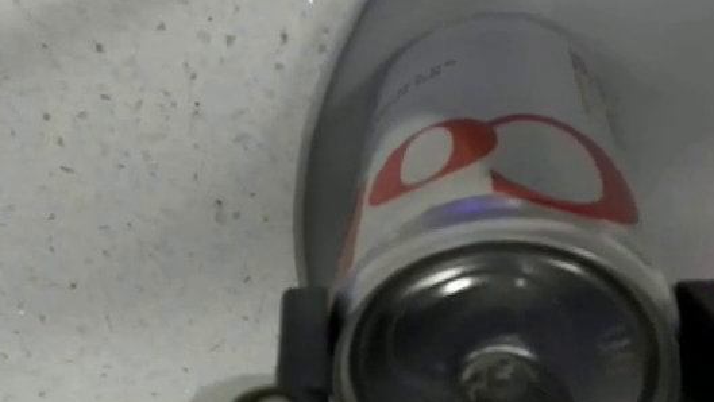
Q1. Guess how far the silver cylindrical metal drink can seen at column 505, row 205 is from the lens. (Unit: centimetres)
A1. roughly 15.4cm

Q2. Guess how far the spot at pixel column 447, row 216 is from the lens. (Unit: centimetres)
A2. roughly 15.4cm

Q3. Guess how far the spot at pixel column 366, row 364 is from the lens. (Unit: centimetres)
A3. roughly 15.8cm

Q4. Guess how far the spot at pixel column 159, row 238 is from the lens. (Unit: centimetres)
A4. roughly 27.8cm

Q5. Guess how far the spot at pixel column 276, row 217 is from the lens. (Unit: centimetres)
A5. roughly 27.1cm

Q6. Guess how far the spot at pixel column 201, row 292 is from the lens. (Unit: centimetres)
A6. roughly 28.5cm

